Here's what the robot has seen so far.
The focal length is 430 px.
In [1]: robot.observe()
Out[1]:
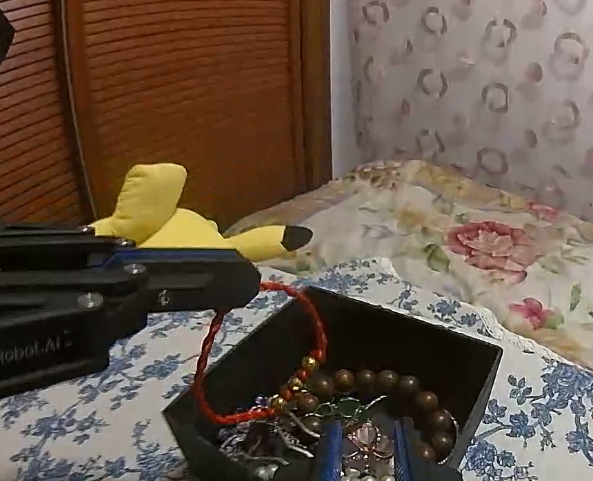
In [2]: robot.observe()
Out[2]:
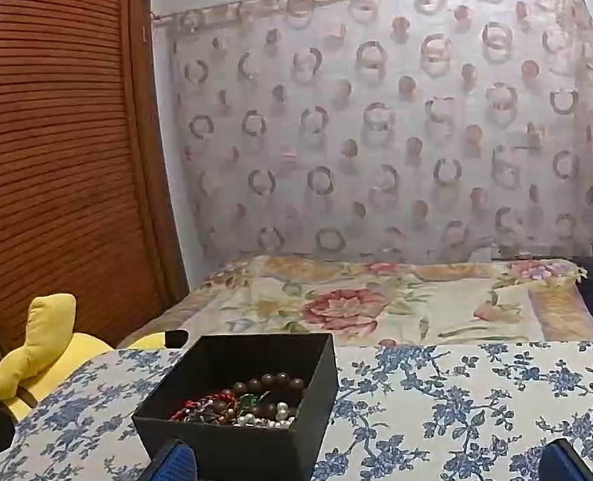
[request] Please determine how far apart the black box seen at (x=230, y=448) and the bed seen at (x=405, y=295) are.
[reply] about 1.067 m
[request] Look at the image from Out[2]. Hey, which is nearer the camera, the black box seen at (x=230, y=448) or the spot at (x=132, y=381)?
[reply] the black box seen at (x=230, y=448)
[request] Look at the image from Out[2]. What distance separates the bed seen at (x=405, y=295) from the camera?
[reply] about 1.251 m
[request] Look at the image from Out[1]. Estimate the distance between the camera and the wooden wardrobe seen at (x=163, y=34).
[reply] about 0.874 m
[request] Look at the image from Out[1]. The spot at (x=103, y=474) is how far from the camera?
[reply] about 0.216 m
